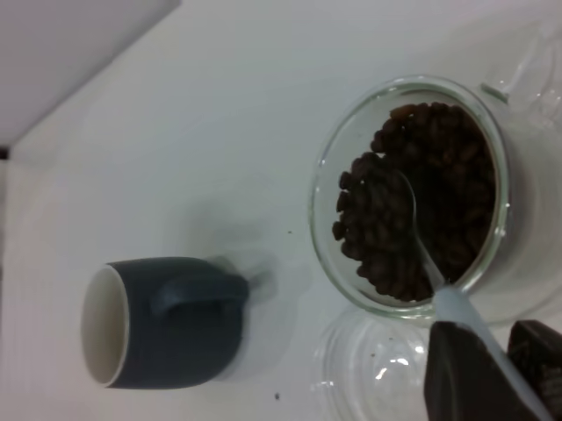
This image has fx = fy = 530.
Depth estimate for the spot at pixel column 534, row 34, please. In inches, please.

9.4 inches

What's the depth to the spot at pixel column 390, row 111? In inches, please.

8.3 inches

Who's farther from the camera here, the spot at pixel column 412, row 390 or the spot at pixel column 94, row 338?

the spot at pixel column 94, row 338

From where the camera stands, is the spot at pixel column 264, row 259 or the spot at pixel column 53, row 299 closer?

the spot at pixel column 264, row 259

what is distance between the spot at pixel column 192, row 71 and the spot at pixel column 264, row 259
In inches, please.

7.6 inches

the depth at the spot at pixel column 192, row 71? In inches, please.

18.1 inches

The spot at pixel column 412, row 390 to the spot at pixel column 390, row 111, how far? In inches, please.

5.7 inches

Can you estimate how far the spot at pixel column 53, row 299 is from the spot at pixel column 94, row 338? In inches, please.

13.1 inches

